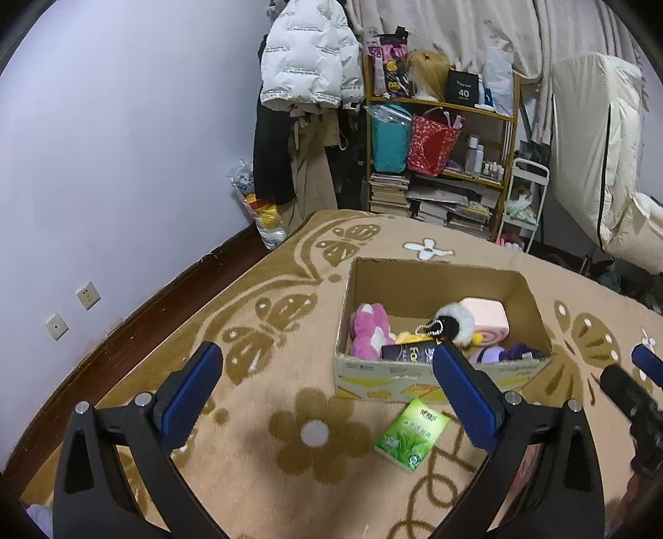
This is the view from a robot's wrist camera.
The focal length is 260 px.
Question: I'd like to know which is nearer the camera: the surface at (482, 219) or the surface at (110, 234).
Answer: Of the surface at (482, 219) and the surface at (110, 234), the camera is closer to the surface at (110, 234).

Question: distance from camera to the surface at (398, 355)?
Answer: The depth at the surface at (398, 355) is 26.0 cm.

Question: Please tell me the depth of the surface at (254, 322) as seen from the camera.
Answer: The distance between the camera and the surface at (254, 322) comes out to 40.2 cm.

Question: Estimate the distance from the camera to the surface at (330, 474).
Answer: The surface at (330, 474) appears at a camera distance of 20.9 cm.

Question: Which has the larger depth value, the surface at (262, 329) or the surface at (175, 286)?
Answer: Out of the surface at (262, 329) and the surface at (175, 286), the one further from the camera is the surface at (175, 286).

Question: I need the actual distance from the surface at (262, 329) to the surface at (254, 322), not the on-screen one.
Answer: Straight-line distance, the surface at (262, 329) to the surface at (254, 322): 2.2 cm.

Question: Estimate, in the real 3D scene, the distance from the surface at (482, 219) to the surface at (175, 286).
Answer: Measured point to point, the surface at (482, 219) and the surface at (175, 286) are 152.0 cm apart.

